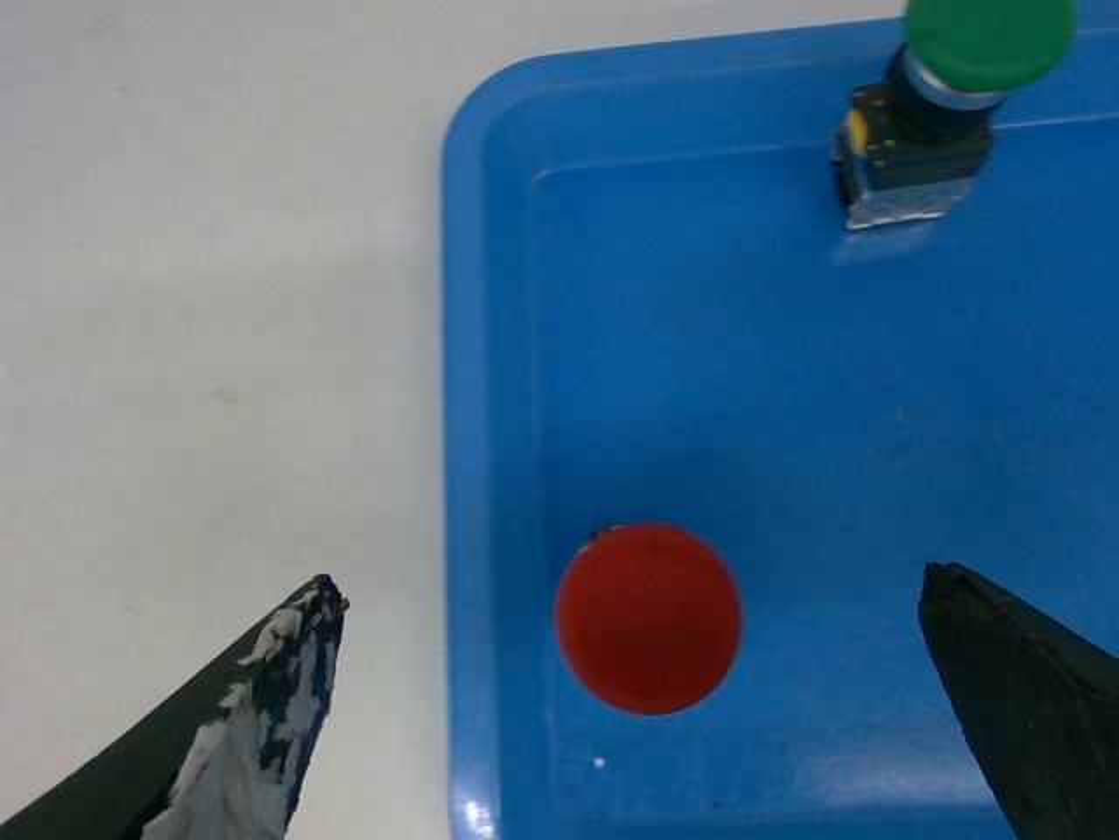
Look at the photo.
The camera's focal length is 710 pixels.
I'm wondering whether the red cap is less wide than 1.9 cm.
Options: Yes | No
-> No
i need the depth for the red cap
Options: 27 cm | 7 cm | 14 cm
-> 14 cm
